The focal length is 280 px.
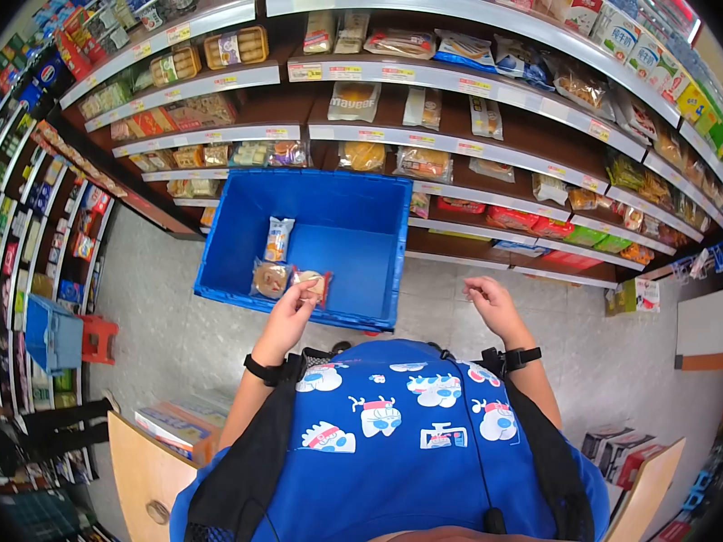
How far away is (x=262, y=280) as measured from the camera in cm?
99.4

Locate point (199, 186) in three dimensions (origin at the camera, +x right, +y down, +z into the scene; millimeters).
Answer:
(-735, -387, 1068)

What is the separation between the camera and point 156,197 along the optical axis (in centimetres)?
109.0

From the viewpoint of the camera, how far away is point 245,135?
0.65m

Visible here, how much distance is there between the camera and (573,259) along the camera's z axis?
1.18 m

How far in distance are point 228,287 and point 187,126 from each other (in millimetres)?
550

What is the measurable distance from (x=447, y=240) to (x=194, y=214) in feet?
4.45

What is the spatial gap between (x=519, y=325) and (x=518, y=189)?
22.17 inches

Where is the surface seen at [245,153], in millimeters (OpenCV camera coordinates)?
(-391, -398, 822)

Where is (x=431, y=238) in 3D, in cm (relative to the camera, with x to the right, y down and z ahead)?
(34.8, -16.1, 135.4)

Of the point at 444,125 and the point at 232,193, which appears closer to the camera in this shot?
the point at 444,125

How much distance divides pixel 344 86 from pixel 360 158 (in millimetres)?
235

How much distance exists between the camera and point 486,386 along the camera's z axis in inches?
10.78

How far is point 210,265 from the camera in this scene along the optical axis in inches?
29.92

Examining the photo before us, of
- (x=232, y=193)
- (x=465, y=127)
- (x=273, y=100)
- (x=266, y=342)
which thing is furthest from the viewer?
(x=232, y=193)

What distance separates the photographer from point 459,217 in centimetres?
106.0

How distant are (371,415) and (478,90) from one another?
0.57 meters

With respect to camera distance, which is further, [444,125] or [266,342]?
[444,125]

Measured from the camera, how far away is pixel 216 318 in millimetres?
1480

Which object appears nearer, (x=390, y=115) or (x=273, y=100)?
(x=390, y=115)

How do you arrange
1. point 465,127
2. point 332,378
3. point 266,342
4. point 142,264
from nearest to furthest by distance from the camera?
point 332,378 → point 266,342 → point 465,127 → point 142,264

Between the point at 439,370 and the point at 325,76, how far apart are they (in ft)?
1.80

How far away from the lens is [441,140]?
1.954ft
